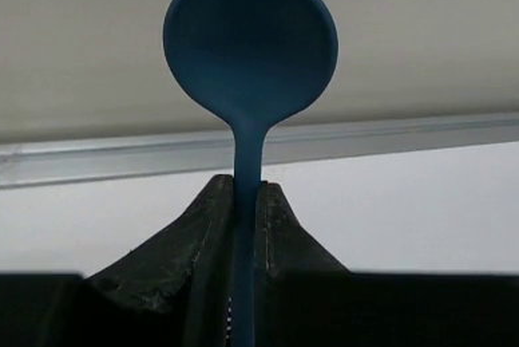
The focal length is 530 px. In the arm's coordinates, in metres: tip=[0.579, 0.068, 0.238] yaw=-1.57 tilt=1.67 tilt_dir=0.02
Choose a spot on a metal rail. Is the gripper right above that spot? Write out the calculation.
Metal rail: pixel (442, 127)
Going straight down, the gripper lands at: (244, 194)
Error right in the picture ≈ 0.222 m
Error up in the picture ≈ 0.285 m
Picture right, in the arm's axes = (cos(yaw), sin(yaw)) = (cos(-1.57), sin(-1.57)) = (0.001, -1.000)
Picture up, in the arm's axes = (-sin(yaw), cos(yaw)) = (1.000, 0.001)
Move = error right × picture right + error up × picture up = 0.222 × (0.001, -1.000) + 0.285 × (1.000, 0.001) = (0.285, -0.222) m
New position = tip + move = (0.579, 0.068) + (0.285, -0.222) = (0.864, -0.154) m
Distance to move = √(0.285² + (-0.222)²) = 0.361 m
Lined up (within 0.02 m)? 0.361 ≥ 0.02, so no
